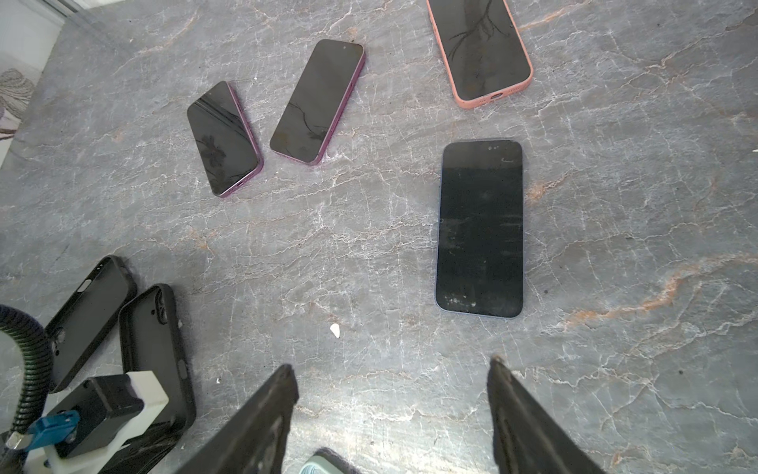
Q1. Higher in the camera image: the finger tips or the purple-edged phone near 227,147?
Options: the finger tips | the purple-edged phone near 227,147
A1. the purple-edged phone near 227,147

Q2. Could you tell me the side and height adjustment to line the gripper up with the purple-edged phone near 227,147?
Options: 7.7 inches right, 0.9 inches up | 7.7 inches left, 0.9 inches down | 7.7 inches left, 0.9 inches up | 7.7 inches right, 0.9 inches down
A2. 7.7 inches left, 0.9 inches up

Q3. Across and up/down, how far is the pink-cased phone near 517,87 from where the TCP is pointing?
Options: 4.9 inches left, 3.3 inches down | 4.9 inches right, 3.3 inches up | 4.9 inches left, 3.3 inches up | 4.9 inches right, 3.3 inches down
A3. 4.9 inches right, 3.3 inches up

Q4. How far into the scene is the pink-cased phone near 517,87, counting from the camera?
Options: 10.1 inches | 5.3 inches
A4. 10.1 inches

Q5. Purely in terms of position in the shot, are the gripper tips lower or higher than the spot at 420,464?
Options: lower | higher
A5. higher

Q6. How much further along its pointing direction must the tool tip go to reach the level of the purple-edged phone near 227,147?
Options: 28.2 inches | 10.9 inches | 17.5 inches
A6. 10.9 inches

